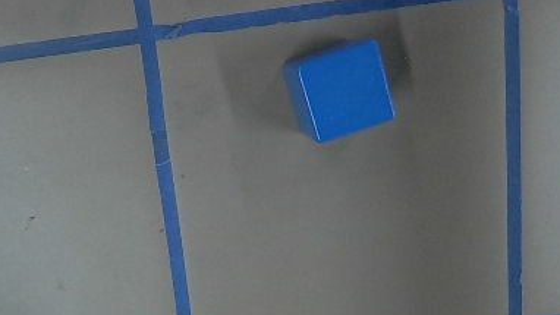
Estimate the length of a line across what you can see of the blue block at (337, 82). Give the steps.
Real size ≈ 5.0 cm
Opposite edges: (328, 50), (353, 131)
Size in pixels = √((353 - 328)² + (131 - 50)²) = 85 px
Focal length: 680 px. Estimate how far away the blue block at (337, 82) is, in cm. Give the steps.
Depth = focal length · real size / size in pixels = 680 · 5.0 / 85 = 40.0 cm
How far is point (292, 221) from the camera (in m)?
0.471
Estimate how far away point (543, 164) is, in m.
0.469
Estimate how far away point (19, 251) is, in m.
0.468
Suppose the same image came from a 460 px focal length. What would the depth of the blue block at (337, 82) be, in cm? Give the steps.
Depth = focal length · real size / size in pixels = 460 · 5.0 / 85 = 27.1 cm
